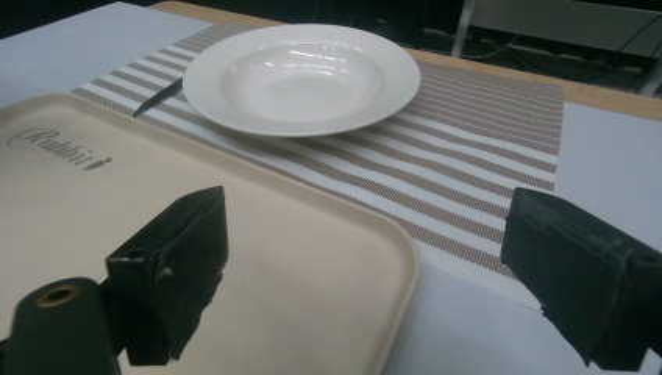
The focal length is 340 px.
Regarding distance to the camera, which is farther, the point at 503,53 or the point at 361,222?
the point at 503,53

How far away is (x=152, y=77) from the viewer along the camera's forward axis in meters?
0.37

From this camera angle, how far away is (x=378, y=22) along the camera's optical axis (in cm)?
207.4

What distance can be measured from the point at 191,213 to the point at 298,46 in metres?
0.34

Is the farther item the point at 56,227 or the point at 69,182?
the point at 69,182

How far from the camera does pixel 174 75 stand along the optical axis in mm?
374

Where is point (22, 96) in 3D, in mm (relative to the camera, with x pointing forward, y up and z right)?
(345, 93, -315)

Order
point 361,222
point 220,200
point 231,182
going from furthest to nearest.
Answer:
point 231,182 > point 361,222 > point 220,200

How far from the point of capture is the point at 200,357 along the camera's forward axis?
0.542 feet

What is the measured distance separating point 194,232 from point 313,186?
180mm

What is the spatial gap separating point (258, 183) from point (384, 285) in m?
0.12

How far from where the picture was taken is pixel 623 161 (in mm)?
272

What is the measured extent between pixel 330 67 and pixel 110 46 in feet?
0.97

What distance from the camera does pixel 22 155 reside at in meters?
0.27

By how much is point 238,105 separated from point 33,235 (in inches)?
6.79

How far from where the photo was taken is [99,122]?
12.00 inches

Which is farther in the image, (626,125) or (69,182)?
(626,125)

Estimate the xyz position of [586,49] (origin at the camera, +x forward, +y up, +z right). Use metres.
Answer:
(1.703, 0.698, 1.293)

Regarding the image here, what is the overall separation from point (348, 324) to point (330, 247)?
0.161 feet

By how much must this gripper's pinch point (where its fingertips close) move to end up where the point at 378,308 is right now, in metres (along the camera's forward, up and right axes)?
(0.071, -0.059, 0.017)

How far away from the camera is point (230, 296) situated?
188 millimetres

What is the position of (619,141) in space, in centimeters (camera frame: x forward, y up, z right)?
(29.1, 3.9, 24.9)

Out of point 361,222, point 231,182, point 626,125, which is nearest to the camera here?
point 361,222

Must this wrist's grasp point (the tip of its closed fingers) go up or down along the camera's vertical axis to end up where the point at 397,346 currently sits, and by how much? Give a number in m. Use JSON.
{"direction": "down", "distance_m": 0.074}

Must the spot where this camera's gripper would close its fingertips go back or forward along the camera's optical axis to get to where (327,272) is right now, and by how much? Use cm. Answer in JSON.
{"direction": "forward", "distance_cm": 8.6}

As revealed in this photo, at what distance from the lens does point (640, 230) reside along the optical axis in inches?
8.79

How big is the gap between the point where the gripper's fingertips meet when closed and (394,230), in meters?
0.10
